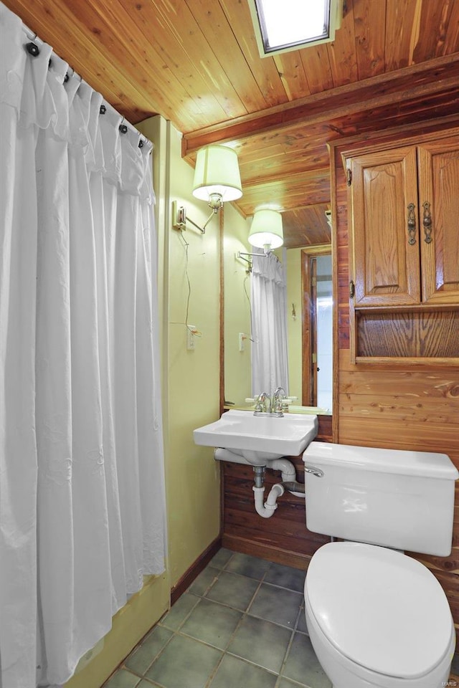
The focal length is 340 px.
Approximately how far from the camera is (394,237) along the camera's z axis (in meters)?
1.47

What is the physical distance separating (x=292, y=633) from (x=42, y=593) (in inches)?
43.2

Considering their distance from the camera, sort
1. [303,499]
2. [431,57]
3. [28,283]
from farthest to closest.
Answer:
[303,499], [431,57], [28,283]

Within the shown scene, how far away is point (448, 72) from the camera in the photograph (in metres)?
1.36

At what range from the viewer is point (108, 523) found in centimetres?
123

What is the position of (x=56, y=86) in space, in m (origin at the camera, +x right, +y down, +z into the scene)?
(-0.56, -0.84, 1.11)

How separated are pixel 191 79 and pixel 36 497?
1.69 meters

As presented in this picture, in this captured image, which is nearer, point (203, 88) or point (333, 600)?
point (333, 600)

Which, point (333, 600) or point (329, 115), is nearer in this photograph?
point (333, 600)

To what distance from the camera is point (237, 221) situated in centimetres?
224

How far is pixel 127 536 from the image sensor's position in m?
1.38

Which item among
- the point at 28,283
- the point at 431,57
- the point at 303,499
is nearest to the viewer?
the point at 28,283

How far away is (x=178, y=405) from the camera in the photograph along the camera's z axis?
1.76 m

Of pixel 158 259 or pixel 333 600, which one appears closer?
pixel 333 600

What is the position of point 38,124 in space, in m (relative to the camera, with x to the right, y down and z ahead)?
(-0.59, -0.68, 1.05)

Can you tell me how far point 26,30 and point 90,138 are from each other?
1.03 feet

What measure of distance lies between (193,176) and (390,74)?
989mm

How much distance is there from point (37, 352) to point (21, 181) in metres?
0.52

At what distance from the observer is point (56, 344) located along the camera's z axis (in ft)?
3.55

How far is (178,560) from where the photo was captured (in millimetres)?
1728

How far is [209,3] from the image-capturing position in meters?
1.15

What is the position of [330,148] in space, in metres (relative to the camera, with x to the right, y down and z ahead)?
(0.51, -0.99, 1.74)

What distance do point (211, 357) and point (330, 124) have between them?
1337mm
